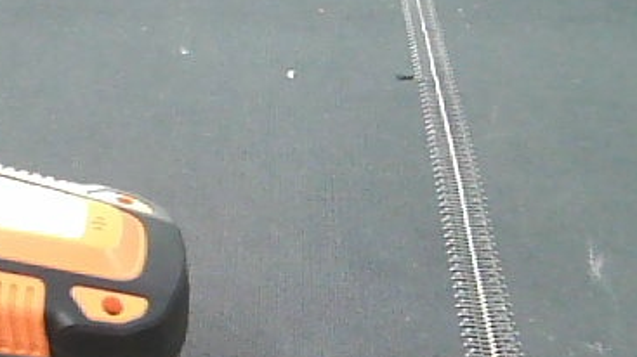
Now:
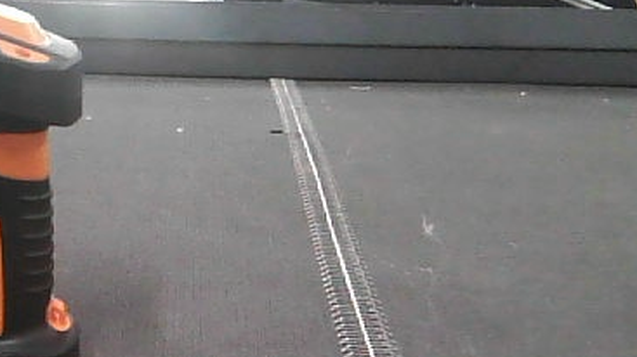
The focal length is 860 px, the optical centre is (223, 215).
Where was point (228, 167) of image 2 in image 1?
[348, 145]
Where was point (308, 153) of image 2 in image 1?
[444, 120]
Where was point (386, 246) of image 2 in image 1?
[543, 301]
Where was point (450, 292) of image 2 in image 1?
out of view
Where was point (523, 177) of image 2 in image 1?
out of view
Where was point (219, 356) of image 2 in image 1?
out of view
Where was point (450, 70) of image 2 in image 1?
out of view
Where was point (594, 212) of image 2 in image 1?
out of view
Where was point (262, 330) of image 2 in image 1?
out of view
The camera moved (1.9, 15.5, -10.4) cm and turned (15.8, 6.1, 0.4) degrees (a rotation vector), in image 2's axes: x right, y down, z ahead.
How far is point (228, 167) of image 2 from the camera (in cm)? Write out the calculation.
Same point in image 1: (348, 145)
Lens distortion: small
With the camera's turn undone = (348, 145) rotated by (-15.8, -6.1, -0.4) degrees = (257, 384)
Disparity in y = 384 - 167 = 217 px
Pixels from centre = 384 - 215 = 169 px
Depth = (focal length * move down - pixels from centre * move ahead) / disparity = (860 * 15.5 - 169 * (-10.4)) / 217 = (13330 - (-1757.6)) / 217 = 15087.6 / 217 = 69.5 cm
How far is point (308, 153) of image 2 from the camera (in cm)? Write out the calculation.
Same point in image 1: (444, 120)
Lens distortion: small
With the camera's turn undone = (444, 120) rotated by (-15.8, -6.1, -0.4) degrees = (350, 357)
Disparity in y = 357 - 153 = 204 px
Pixels from centre = 357 - 215 = 142 px
Depth = (focal length * move down - pixels from centre * move ahead) / disparity = (860 * 15.5 - 142 * (-10.4)) / 204 = (13330 - (-1476.8)) / 204 = 14806.8 / 204 = 72.6 cm
